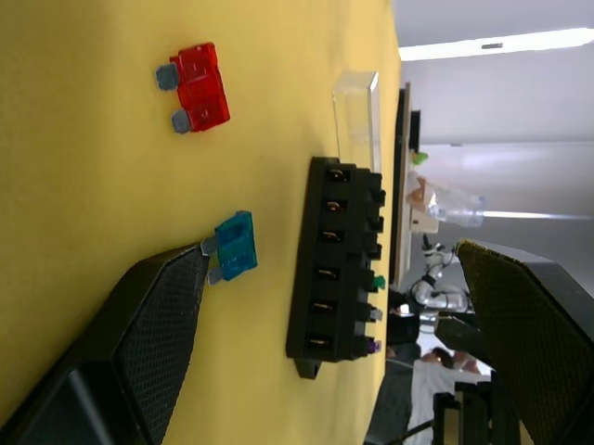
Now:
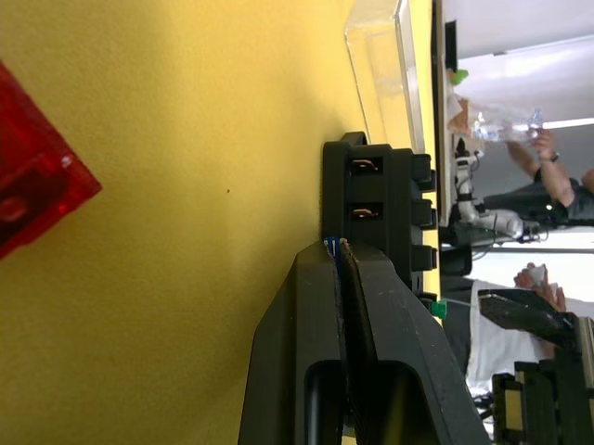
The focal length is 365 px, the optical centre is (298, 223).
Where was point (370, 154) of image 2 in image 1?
[342, 168]
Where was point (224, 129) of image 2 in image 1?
[260, 124]
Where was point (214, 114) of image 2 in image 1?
[257, 113]
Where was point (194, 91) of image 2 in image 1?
[250, 97]
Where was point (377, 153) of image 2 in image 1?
[347, 168]
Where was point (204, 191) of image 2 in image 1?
[246, 154]
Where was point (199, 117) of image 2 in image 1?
[250, 112]
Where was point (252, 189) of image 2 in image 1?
[269, 166]
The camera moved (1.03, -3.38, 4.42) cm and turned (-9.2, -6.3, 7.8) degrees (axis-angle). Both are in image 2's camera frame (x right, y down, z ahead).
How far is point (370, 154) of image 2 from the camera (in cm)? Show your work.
In image 1: (342, 168)
Lens distortion: small
With the camera's turn undone = (342, 168) rotated by (9.2, 6.3, -7.8) degrees = (373, 96)
Shift in y = 96 − 154 = -58 px
Pixels from centre = 96 − 223 = -127 px
Depth = (focal length × move down − pixels from centre × move ahead) ÷ shift = (365 × (-3.38) − (-127) × 4.42) ÷ (-58) = (-1233.7 − (-561.34)) ÷ (-58) = -672.36 ÷ (-58) = 11.6 cm
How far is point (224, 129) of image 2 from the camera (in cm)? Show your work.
In image 1: (260, 124)
Lens distortion: small
With the camera's turn undone = (260, 124) rotated by (9.2, 6.3, -7.8) degrees = (281, 63)
Shift in y = 63 − 129 = -66 px
Pixels from centre = 63 − 223 = -160 px
Depth = (focal length × move down − pixels from centre × move ahead) ÷ shift = (365 × (-3.38) − (-160) × 4.42) ÷ (-66) = (-1233.7 − (-707.2)) ÷ (-66) = -526.5 ÷ (-66) = 8.0 cm
